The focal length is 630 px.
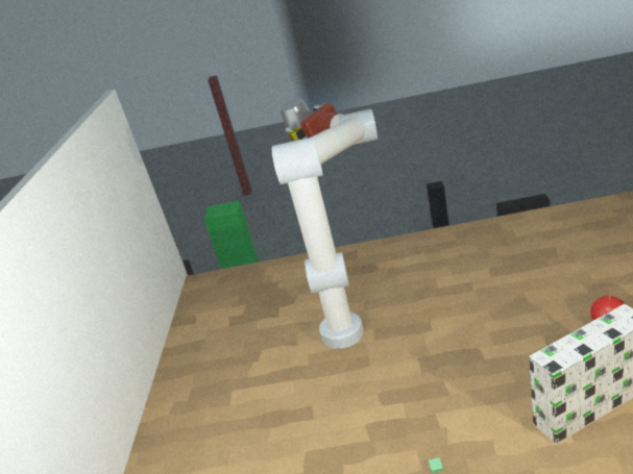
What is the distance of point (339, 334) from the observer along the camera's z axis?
136.0 centimetres

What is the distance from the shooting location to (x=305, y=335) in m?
1.44

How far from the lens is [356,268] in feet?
5.37

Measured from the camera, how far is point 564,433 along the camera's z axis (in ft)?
3.40

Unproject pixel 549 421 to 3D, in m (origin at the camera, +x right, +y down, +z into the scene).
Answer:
(0.389, 0.309, 1.028)

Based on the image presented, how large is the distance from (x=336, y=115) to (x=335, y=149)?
0.28 meters

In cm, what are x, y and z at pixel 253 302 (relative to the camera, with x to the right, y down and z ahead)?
(-15.9, 16.7, 160.3)

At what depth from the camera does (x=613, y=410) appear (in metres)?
1.07

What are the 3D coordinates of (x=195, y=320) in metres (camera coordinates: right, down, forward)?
(-0.304, 0.210, 1.593)

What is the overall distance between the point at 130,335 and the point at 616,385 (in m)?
0.96

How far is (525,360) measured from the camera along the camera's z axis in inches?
47.93

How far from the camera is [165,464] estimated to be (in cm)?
120.2

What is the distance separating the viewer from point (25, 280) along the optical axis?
1.01 metres

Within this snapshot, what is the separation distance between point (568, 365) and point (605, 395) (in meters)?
0.14

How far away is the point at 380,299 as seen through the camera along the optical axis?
1496 mm
